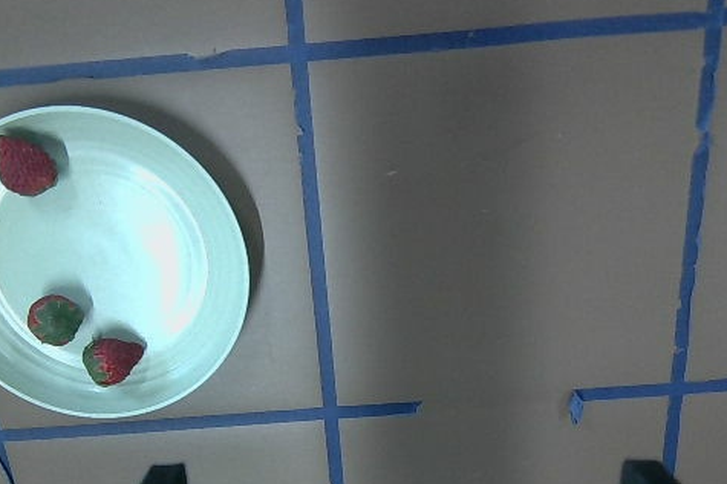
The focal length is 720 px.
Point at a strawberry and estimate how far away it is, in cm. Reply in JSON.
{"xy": [26, 170], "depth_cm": 40.6}
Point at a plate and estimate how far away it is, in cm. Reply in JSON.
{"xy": [135, 238], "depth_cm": 44.7}
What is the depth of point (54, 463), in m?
0.513
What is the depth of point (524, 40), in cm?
41.1
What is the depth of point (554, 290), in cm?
46.5
